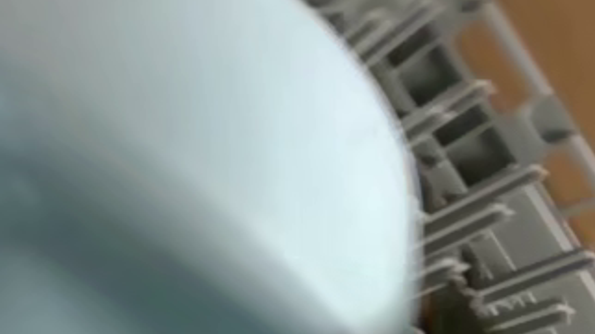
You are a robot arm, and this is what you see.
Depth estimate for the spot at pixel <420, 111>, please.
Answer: approx. 38.1 centimeters
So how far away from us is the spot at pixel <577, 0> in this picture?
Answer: approx. 43.1 centimeters
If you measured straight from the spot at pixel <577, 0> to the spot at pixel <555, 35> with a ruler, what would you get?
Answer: approx. 3.3 centimeters
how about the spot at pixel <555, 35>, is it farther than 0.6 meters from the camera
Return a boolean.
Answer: false
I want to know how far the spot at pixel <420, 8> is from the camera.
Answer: approx. 36.9 centimeters
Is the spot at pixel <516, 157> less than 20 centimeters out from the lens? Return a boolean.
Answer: false
